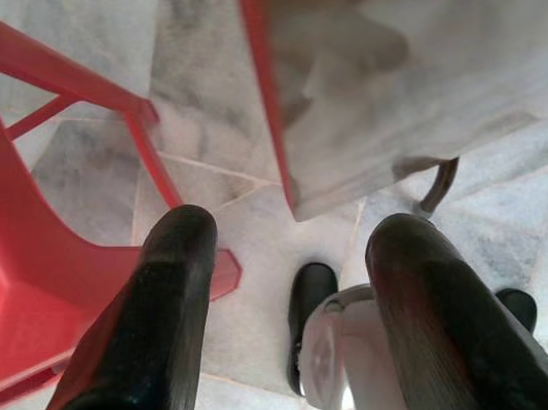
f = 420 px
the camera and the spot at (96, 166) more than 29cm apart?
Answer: Yes
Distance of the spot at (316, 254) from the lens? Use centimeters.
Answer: Approximately 63.3cm
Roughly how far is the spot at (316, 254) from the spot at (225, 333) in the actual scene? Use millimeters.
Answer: Approximately 184mm
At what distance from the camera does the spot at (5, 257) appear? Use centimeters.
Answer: Approximately 20.9cm
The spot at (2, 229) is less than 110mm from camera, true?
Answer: No
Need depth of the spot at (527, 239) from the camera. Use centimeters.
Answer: Approximately 63.0cm
